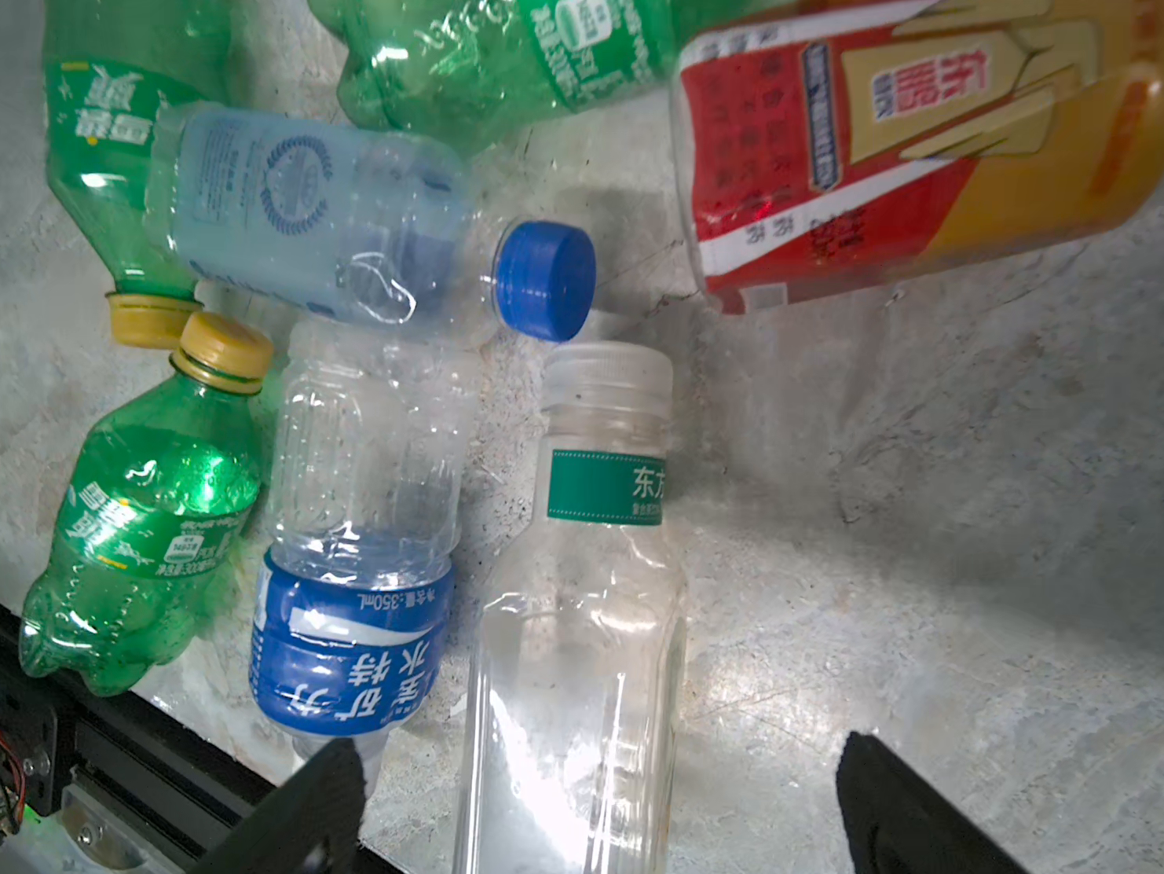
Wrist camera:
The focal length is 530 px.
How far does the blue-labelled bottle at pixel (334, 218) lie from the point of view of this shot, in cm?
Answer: Looks like 15.6 cm.
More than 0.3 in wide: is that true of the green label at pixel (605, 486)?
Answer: Yes.
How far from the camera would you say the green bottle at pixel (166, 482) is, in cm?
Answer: It's about 20.5 cm away.
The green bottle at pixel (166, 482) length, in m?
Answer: close to 0.159 m
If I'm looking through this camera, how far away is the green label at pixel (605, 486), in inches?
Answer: Looks like 5.9 in.
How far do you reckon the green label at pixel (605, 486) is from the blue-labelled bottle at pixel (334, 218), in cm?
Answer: approx 10.9 cm
